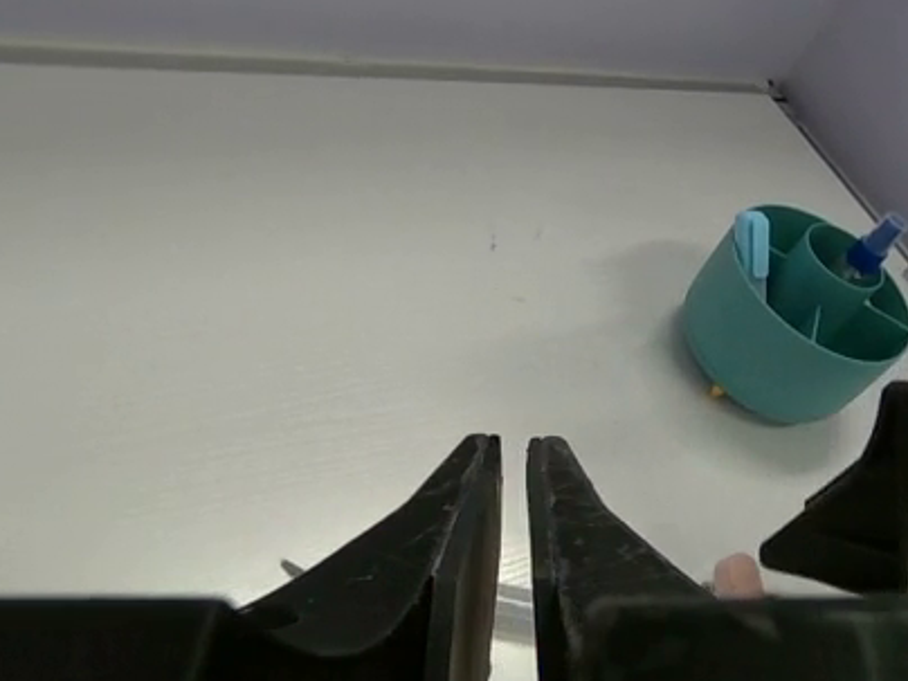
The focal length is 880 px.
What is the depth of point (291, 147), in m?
0.624
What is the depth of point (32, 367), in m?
0.445
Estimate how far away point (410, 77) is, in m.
0.754
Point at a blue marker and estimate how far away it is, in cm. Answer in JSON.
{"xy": [861, 261], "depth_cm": 58.8}
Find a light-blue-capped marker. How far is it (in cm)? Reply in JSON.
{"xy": [751, 228], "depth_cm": 59.1}
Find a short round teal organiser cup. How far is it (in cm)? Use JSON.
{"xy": [792, 347], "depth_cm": 56.5}
